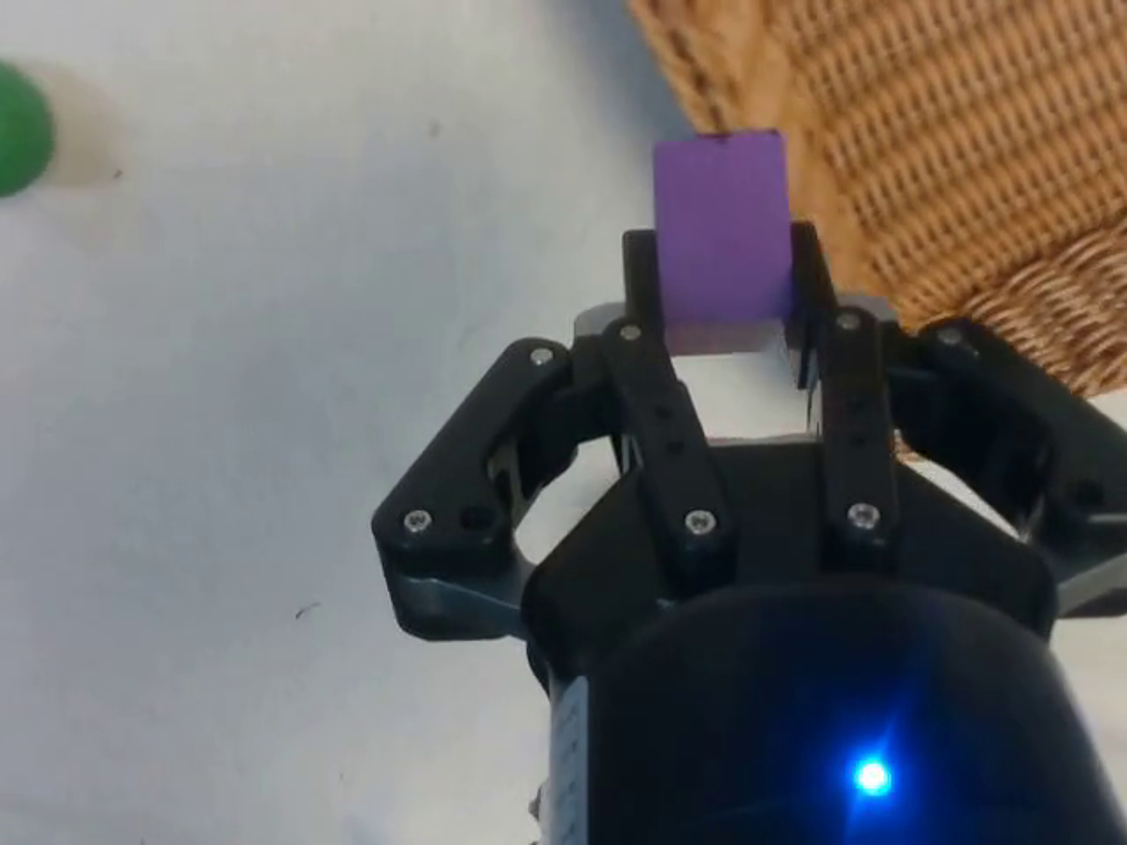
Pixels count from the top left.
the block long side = 0.040 m
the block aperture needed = 0.025 m
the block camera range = 0.201 m
